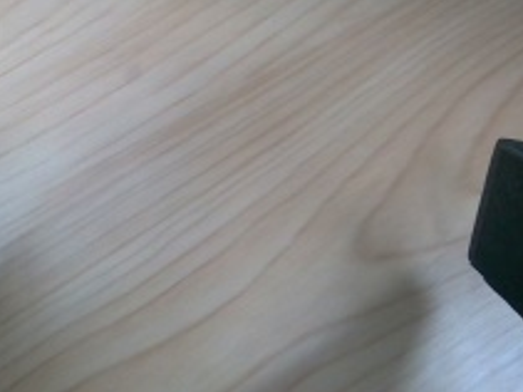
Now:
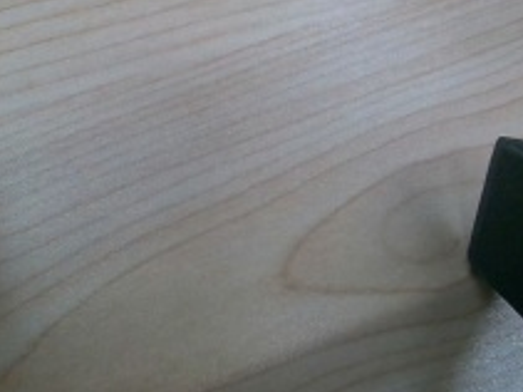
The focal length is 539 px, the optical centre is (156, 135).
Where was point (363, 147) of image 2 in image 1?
out of view
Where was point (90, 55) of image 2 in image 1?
out of view
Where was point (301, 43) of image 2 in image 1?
out of view
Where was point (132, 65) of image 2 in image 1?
out of view
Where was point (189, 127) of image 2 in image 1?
out of view
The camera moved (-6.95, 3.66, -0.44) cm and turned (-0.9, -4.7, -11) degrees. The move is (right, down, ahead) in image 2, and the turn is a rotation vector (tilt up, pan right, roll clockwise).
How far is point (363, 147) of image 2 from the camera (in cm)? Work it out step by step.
Same point in image 1: out of view, so can't triangulate
Depth ≈ 10.3 cm
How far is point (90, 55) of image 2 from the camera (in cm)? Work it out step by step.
Same point in image 1: out of view, so can't triangulate
Depth ≈ 11.1 cm
